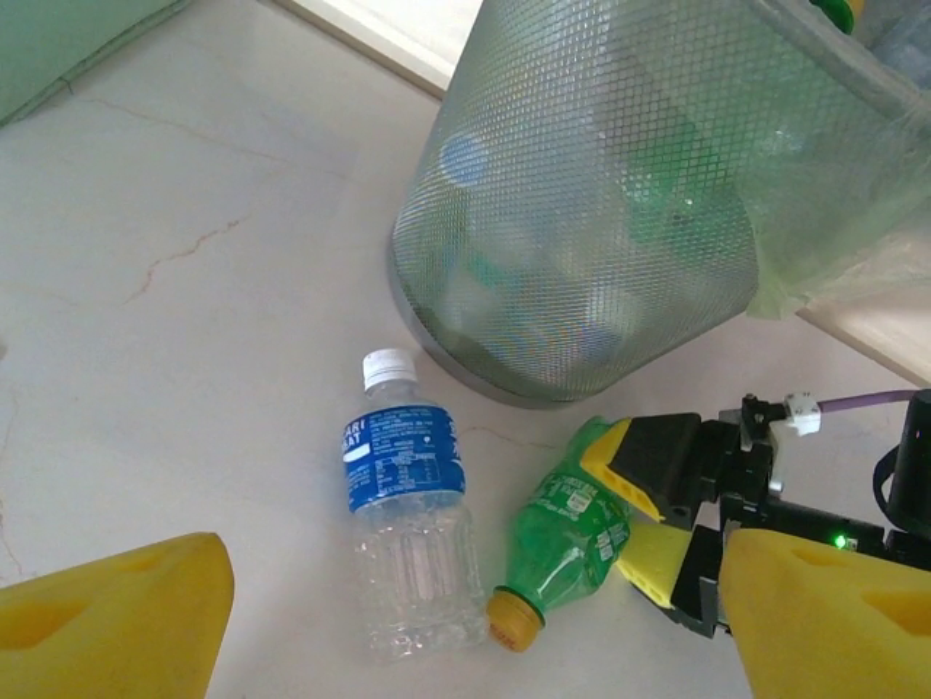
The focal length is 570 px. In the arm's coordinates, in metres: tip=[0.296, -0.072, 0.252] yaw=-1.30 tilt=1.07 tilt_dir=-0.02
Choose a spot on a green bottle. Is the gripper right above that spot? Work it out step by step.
Green bottle: at (568, 532)
Spot straight below the gripper: (255, 653)
Offset right in the picture ≈ 0.146 m
Offset up in the picture ≈ 0.060 m
Picture right, in the arm's axes = (cos(yaw), sin(yaw)) = (cos(-1.30), sin(-1.30)) = (0.267, -0.964)
Picture up, in the arm's axes = (-sin(yaw), cos(yaw)) = (0.964, 0.267)
Move = offset right × picture right + offset up × picture up = 0.146 × (0.267, -0.964) + 0.060 × (0.964, 0.267) = (0.097, -0.125) m
New position = tip + move = (0.296, -0.072) + (0.097, -0.125) = (0.393, -0.197) m
Length of the move = √(0.097² + (-0.125)²) = 0.158 m
Lined up (within 0.02 m)? 0.158 ≥ 0.02, so no
